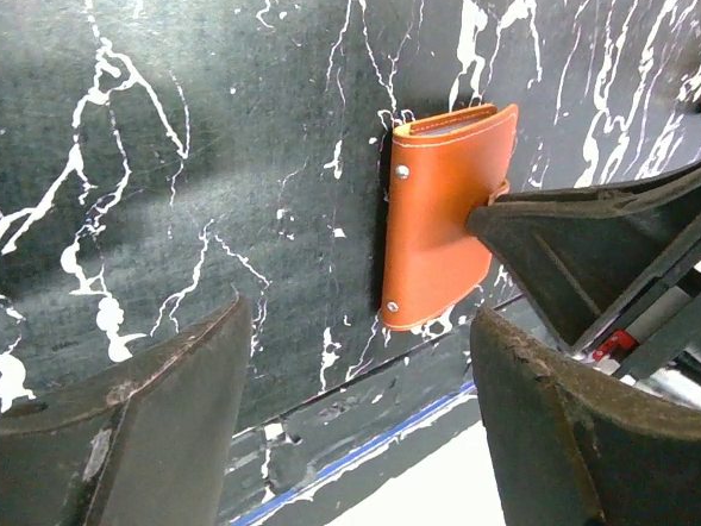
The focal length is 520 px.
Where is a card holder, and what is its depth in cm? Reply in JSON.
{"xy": [452, 148], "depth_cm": 22.0}
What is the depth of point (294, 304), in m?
0.23
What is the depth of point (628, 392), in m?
0.08
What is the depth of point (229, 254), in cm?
19.6
